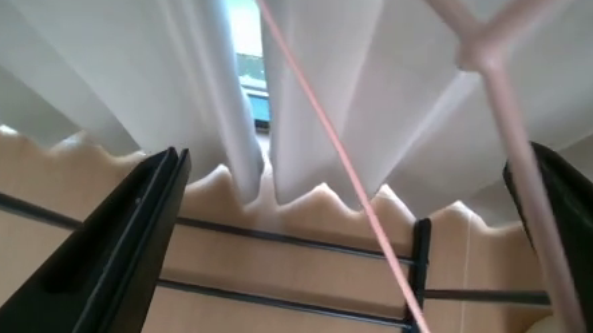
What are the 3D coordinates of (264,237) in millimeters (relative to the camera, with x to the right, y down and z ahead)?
(-86, 191, 1178)

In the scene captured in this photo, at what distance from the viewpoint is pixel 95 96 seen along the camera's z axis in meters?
0.823

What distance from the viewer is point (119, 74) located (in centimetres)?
62.0

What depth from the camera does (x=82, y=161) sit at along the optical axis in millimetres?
1229

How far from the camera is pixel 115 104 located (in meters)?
0.691

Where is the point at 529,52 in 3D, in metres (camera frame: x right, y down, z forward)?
(0.273, -0.133, 0.503)

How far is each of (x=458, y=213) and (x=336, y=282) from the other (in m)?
0.403

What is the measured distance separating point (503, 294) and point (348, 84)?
403mm

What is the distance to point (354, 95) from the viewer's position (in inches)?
27.40

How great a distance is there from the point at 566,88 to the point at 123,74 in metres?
0.573

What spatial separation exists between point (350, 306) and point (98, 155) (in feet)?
2.636

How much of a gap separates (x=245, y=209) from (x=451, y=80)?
2.697 feet

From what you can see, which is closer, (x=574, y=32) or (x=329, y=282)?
(x=574, y=32)

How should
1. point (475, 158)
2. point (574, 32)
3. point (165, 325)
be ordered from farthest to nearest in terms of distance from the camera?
point (165, 325) > point (475, 158) > point (574, 32)

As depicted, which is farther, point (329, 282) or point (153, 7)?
point (329, 282)

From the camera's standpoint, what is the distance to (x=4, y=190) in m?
1.193

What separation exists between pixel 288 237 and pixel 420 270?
0.363 meters

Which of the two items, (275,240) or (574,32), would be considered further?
(275,240)

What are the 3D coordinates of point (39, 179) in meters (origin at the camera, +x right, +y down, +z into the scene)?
(-0.696, 0.037, 1.207)

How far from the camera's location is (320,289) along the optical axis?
114.7 cm

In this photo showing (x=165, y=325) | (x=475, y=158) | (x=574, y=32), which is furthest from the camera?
(x=165, y=325)

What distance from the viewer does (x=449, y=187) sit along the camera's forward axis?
0.934m

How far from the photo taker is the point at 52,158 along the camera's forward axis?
122.8 cm
